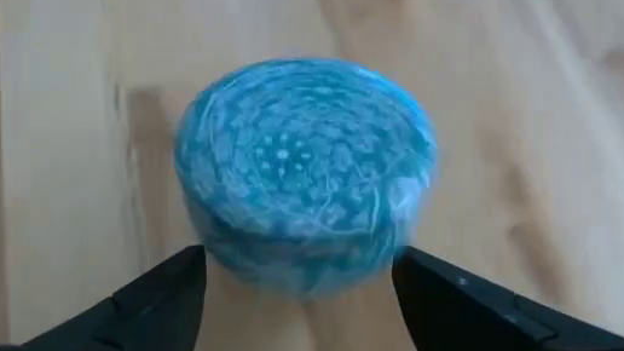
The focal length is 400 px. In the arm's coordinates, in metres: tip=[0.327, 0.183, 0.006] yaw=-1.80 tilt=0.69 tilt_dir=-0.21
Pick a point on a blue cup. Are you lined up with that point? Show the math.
Blue cup: at (305, 174)
Where the gripper would land, going straight down: (307, 262)
Offset right in the image ≈ -0.002 m
Offset up in the image ≈ 0.015 m
Image right, in the arm's axes = (cos(yaw), sin(yaw)) = (cos(-1.80), sin(-1.80)) = (-0.227, -0.974)
Image up, in the arm's axes = (-sin(yaw), cos(yaw)) = (0.974, -0.227)
Move = offset right × image right + offset up × image up = -0.002 × (-0.227, -0.974) + 0.015 × (0.974, -0.227) = (0.015, -0.001) m
Goal = tip + move = (0.327, 0.183) + (0.015, -0.001) = (0.342, 0.182) m
Length of the move = √(0.015² + (-0.001)²) = 0.015 m
Lined up (within 0.02 m)? 0.015 < 0.02, so yes
